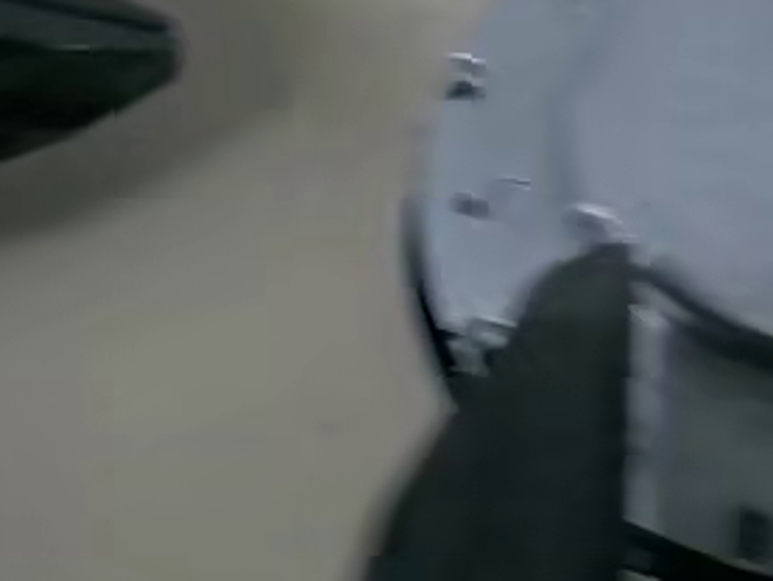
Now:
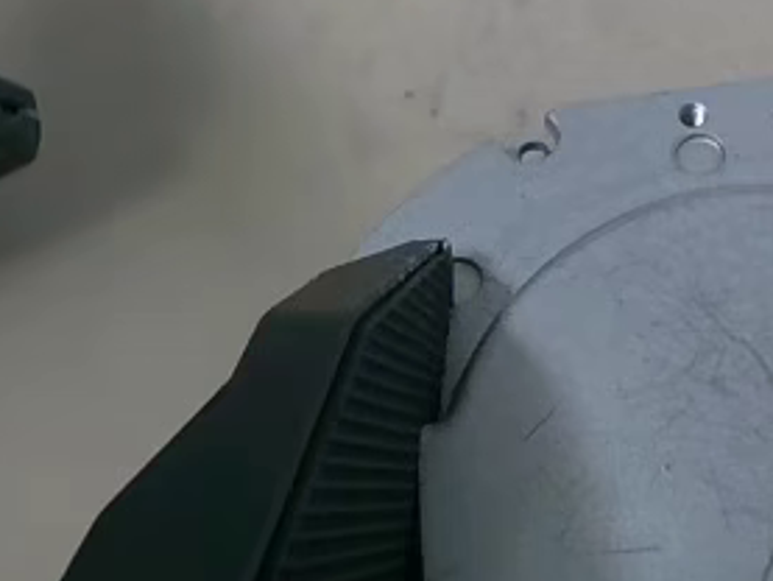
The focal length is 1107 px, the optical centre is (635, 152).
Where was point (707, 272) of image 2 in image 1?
[724, 8]
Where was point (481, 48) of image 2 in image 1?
out of view
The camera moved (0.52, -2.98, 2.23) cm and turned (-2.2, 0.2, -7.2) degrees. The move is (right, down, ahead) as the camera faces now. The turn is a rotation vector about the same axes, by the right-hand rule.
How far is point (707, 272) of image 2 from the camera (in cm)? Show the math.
In image 1: (724, 8)
Lens distortion: small
With the camera's turn undone = (724, 8) rotated by (2.2, -0.2, 7.2) degrees = (741, -23)
Disparity in y = -23 - 272 = -295 px
Pixels from centre = -23 - 152 = -175 px
Depth = (focal length * move down - pixels from centre * move ahead) / disparity = (1107 * (-2.98) - (-175) * 2.23) / (-295) = (-3298.86 - (-390.25)) / (-295) = -2908.61 / (-295) = 9.9 cm
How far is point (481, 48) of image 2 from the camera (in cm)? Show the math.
In image 1: out of view, so can't triangulate
Depth by eye ≈ 15.9 cm
